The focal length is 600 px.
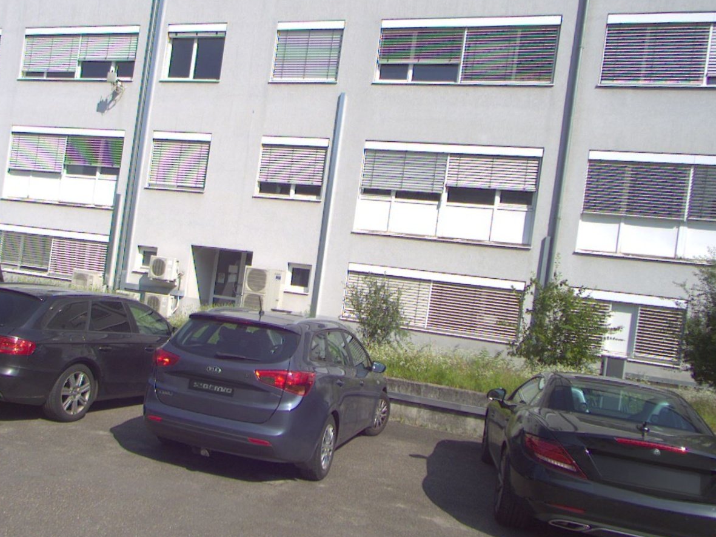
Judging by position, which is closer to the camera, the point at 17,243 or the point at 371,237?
the point at 371,237

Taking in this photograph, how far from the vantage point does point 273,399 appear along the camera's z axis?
4951mm

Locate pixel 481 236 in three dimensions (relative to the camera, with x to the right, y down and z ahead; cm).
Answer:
(294, -73, 1527)

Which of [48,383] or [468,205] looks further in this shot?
[468,205]

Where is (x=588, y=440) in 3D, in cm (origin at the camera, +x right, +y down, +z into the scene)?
(168, 123, 460)

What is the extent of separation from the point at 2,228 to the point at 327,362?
16646 mm

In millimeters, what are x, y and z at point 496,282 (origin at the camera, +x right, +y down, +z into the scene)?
(3238, 341, 14899)

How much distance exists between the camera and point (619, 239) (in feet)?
48.1

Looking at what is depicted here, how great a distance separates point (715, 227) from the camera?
47.0 ft

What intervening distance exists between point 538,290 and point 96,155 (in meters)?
13.7

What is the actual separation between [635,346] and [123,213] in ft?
45.2

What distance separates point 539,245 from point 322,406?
10.7 m

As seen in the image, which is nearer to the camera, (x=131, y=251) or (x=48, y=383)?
(x=48, y=383)

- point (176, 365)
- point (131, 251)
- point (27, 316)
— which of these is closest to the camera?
point (176, 365)

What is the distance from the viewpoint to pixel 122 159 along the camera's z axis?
1721cm

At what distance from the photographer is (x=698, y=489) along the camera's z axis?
4.44 m

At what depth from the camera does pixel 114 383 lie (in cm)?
675

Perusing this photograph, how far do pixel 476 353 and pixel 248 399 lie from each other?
826cm

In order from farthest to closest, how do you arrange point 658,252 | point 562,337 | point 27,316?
1. point 658,252
2. point 562,337
3. point 27,316

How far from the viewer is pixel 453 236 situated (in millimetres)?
15373

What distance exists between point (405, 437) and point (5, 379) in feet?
16.9

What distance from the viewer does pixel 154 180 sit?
17098 mm

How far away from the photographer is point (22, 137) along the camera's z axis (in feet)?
59.8
